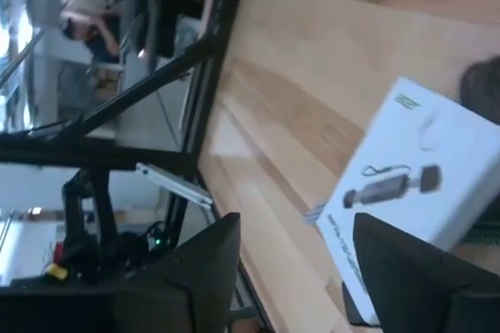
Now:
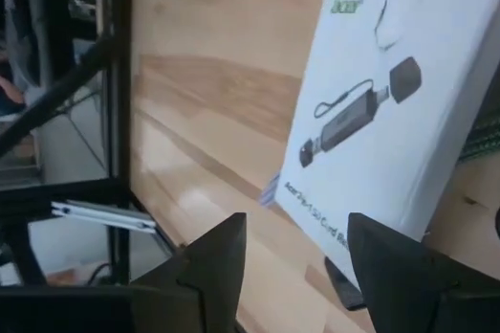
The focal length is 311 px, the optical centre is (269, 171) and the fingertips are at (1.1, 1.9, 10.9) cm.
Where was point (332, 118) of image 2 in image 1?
[374, 181]
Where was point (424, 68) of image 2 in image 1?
[444, 177]
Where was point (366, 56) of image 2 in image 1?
[410, 147]
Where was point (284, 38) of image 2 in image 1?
[358, 93]
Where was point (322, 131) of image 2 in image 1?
[364, 188]
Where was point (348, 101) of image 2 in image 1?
[388, 175]
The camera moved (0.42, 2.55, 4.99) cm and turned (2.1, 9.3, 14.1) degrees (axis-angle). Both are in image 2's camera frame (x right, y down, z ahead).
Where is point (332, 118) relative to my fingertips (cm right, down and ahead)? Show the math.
In image 1: (374, 181)
Lens distortion: small
With the camera's turn undone = (374, 181) rotated by (-2.1, -9.3, -14.1) degrees = (321, 173)
Shift in y = 173 - 118 = 55 px
Pixels from centre = 173 - 171 = 2 px
Depth = (focal length * move down - pixels from centre * move ahead) / shift = (311 * 2.55 - 2 * 4.99) / 55 = (793.05 - 9.98) / 55 = 783.07 / 55 = 14.2 cm
Right of the camera = (x - centre x) * depth / focal length = (332 - 269) * 14.2 / 311 = 2.9 cm
Down from the camera = (y - centre y) * depth / focal length = (118 - 171) * 14.2 / 311 = -2.4 cm
Offset = (right, down, depth) - fingertips = (2.9, -2.4, 14.2) - (1.1, 1.9, 10.9) = (1.8, -4.3, 3.3) cm
Between the fingers? no
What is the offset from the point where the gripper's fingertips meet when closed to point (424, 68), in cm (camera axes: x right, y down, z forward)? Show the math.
In image 1: (444, 177)
Lens distortion: small
With the camera's turn undone = (444, 177) rotated by (-2.1, -9.3, -14.1) degrees = (381, 154)
Shift in y = 154 - 68 = 86 px
Pixels from centre = 154 - 171 = -17 px
Depth = (focal length * move down - pixels from centre * move ahead) / shift = (311 * 2.55 - (-17) * 4.99) / 86 = (793.05 - (-84.83)) / 86 = 877.88 / 86 = 10.2 cm
Right of the camera = (x - centre x) * depth / focal length = (424 - 269) * 10.2 / 311 = 5.1 cm
Down from the camera = (y - centre y) * depth / focal length = (68 - 171) * 10.2 / 311 = -3.4 cm
Offset = (right, down, depth) - fingertips = (5.1, -3.4, 10.2) - (1.1, 1.9, 10.9) = (4.0, -5.3, -0.7) cm
Between the fingers? no
